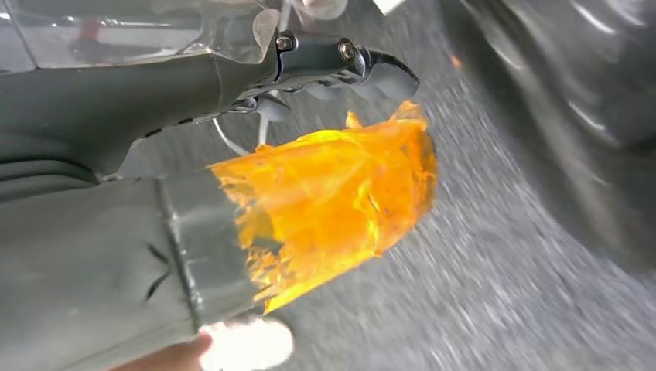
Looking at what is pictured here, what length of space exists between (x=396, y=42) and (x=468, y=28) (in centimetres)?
12.3

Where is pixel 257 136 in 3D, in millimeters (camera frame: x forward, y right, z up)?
(736, -155, 104)

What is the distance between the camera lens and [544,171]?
0.52m

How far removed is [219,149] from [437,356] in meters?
0.63

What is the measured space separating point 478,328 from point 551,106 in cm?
38.2

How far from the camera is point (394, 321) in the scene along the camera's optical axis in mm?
635

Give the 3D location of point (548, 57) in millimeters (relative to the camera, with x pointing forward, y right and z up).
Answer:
(513, 341, 195)

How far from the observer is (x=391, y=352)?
0.64 meters

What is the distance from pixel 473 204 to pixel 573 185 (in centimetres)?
14.4

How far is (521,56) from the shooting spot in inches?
20.84

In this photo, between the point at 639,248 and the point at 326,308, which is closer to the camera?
the point at 639,248

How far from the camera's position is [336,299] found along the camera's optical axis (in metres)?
0.69

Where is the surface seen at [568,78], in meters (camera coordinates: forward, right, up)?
(0.501, 0.364, 0.159)

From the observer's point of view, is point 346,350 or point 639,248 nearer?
point 639,248

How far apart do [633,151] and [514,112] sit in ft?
0.54

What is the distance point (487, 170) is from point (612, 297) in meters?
0.25

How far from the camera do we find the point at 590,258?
0.49 metres

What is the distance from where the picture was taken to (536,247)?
0.53 m

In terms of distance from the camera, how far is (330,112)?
66.8 cm

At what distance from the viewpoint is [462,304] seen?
57.9cm
